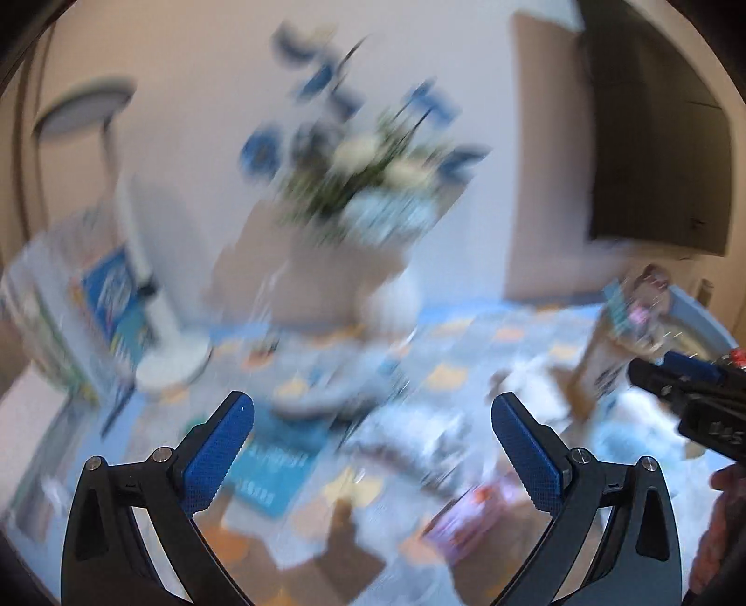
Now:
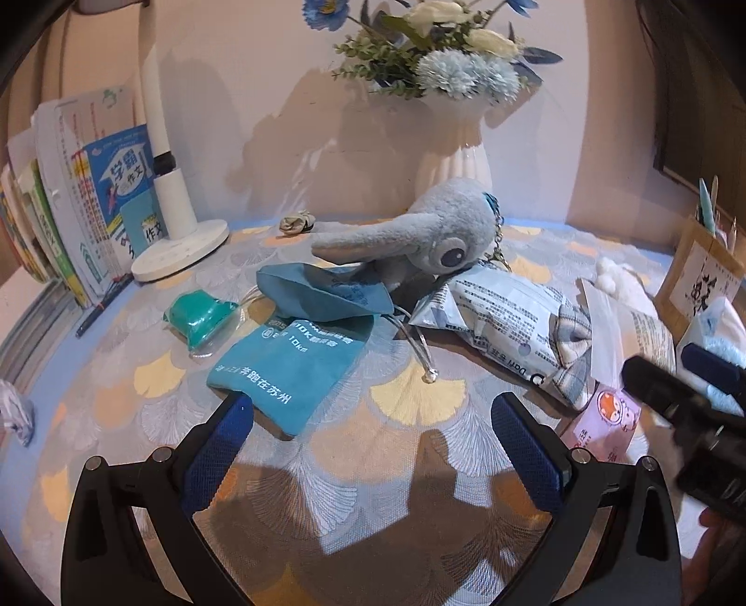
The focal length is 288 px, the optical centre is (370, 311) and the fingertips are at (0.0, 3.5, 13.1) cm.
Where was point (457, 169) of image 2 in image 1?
[386, 297]
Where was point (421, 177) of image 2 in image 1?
[359, 299]
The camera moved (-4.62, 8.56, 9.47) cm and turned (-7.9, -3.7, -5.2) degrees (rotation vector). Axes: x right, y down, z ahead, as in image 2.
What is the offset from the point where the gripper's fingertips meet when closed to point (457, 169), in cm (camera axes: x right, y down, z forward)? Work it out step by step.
Match in image 1: (386, 297)
Lens distortion: too large to triangulate
Depth: about 26.5 cm
Right of the camera: about 9.2 cm
Down from the camera: about -14.9 cm
From the fingertips = (right, down, depth) - fingertips = (9.2, -14.9, 26.5) - (0.0, 3.5, 13.1) = (9.2, -18.4, 13.4) cm
Between the fingers? no
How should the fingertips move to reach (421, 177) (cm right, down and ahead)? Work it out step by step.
Match in image 1: (359, 299)
Lens distortion: too large to triangulate
Depth: about 29.6 cm
Right of the camera: about 5.8 cm
Down from the camera: about -15.1 cm
From the fingertips = (right, down, depth) - fingertips = (5.8, -15.1, 29.6) - (0.0, 3.5, 13.1) = (5.8, -18.6, 16.5) cm
Between the fingers? no
